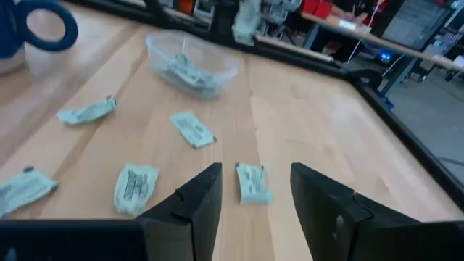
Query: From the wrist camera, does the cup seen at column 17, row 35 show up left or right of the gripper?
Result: Left
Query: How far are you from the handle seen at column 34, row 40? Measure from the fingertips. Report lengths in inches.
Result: 13 in
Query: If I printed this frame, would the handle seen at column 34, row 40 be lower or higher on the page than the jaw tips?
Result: Higher
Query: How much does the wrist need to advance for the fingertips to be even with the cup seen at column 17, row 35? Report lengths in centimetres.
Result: 20 cm
